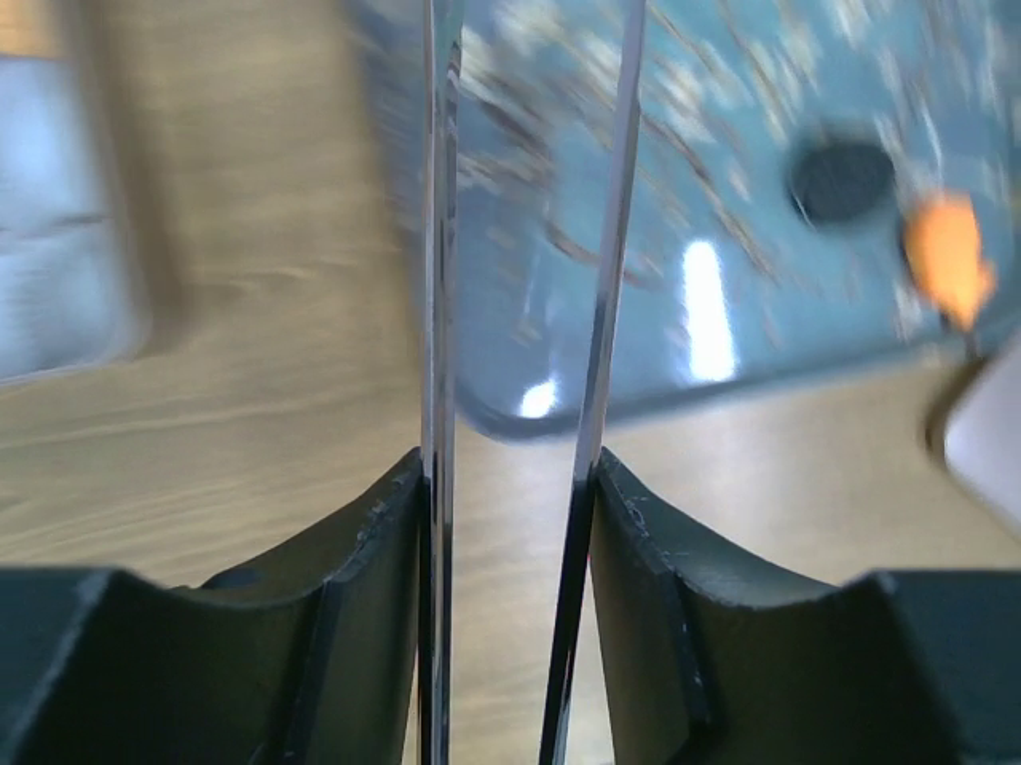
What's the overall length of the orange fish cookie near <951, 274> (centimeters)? 7 centimeters.
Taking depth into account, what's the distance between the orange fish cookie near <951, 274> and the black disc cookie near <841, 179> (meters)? 0.07 meters.
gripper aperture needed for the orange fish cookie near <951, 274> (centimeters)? 3 centimeters.
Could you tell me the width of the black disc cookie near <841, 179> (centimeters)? 5 centimeters.
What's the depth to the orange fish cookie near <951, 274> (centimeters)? 30 centimeters.
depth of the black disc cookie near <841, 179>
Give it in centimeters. 29 centimeters.
